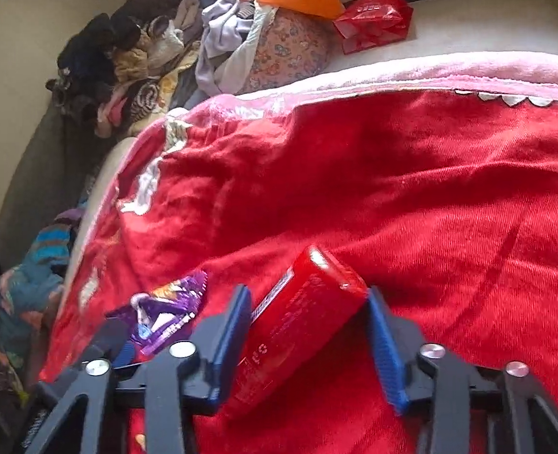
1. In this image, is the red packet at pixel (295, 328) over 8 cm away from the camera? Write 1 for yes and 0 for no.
1
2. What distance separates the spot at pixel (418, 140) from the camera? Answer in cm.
The spot at pixel (418, 140) sits about 12.5 cm away.
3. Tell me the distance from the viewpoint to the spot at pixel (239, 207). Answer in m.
The camera is 0.190 m from the spot at pixel (239, 207).
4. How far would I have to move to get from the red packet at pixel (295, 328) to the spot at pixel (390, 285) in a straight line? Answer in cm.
Around 4.2 cm.
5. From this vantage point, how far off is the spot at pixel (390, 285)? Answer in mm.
Close to 112 mm.
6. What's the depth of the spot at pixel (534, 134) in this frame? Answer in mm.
82 mm.
